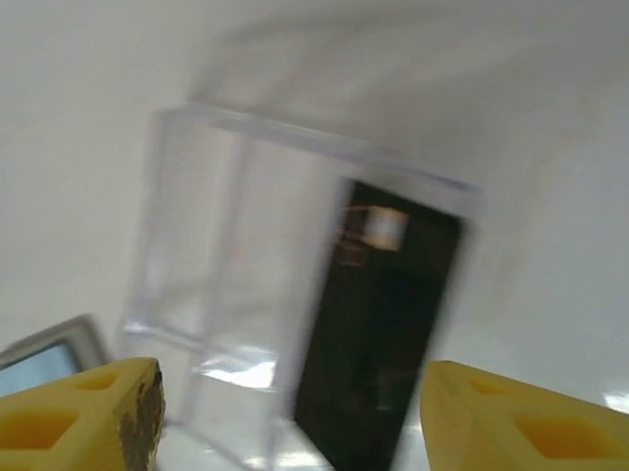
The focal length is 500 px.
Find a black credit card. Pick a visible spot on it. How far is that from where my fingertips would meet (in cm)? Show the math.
Where the fingertips would meet: at (292, 383), depth ≈ 9.4 cm
Black credit card: at (393, 255), depth ≈ 14.2 cm
Ahead = object depth − fingertip depth = 14.2 − 9.4 = 4.8 cm
Right of the fingertips ≈ 2.9 cm
Down from the fingertips ≈ -1.9 cm
Straight-line distance = √(ahead² + right² + down²) = √(4.8² + 2.9² + (-1.9)²) = 5.9 cm
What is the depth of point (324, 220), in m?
0.195
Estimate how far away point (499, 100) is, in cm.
17.1
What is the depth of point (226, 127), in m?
0.204
